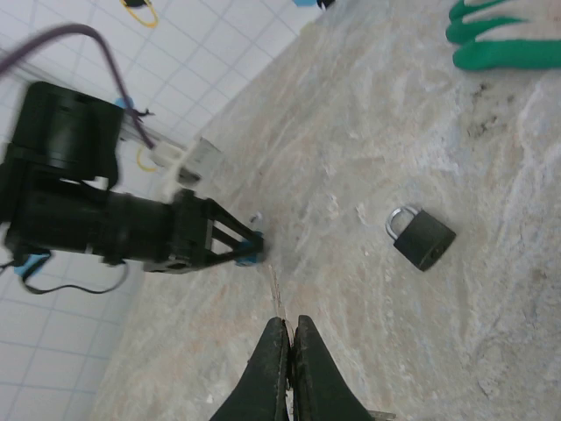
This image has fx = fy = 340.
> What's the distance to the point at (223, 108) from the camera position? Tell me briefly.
Roughly 73.6 cm from the viewpoint.
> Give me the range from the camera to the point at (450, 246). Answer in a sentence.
It's 21.5 cm away.
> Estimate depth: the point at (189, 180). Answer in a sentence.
Its depth is about 33.6 cm.
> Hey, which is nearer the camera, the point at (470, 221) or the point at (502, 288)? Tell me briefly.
The point at (502, 288), by the look of it.
